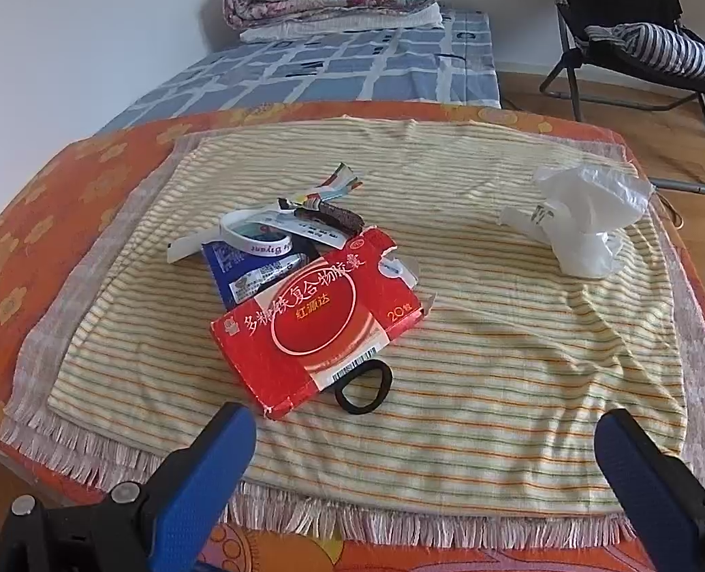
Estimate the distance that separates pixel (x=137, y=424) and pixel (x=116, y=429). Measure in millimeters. 23 millimeters
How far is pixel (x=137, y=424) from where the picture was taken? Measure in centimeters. 28.2 centimeters
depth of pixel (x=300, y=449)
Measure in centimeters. 25.7 centimeters
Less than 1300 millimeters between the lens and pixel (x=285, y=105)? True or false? true
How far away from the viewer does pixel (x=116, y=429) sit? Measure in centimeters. 28.1 centimeters
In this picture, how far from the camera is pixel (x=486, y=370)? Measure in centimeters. 27.5 centimeters
